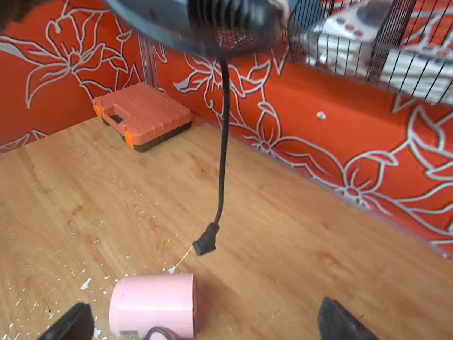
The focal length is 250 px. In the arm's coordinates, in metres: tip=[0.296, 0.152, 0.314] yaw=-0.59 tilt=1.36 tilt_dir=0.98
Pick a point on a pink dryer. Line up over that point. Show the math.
Pink dryer: pixel (153, 309)
Where the gripper would land: below the picture
Error right in the picture ≈ -0.064 m
Error up in the picture ≈ 0.104 m
Picture right, in the arm's axes = (cos(yaw), sin(yaw)) = (cos(-0.59), sin(-0.59)) = (0.831, -0.556)
Picture up, in the arm's axes = (-sin(yaw), cos(yaw)) = (0.556, 0.831)
Move = error right · picture right + error up · picture up = -0.064 · (0.831, -0.556) + 0.104 · (0.556, 0.831) = (0.005, 0.122) m
Goal = tip + move = (0.296, 0.152) + (0.005, 0.122) = (0.301, 0.274) m
Length of the move = √(0.005² + 0.122²) = 0.122 m
Lined up already (within 0.02 m)? 0.122 ≥ 0.02, so no
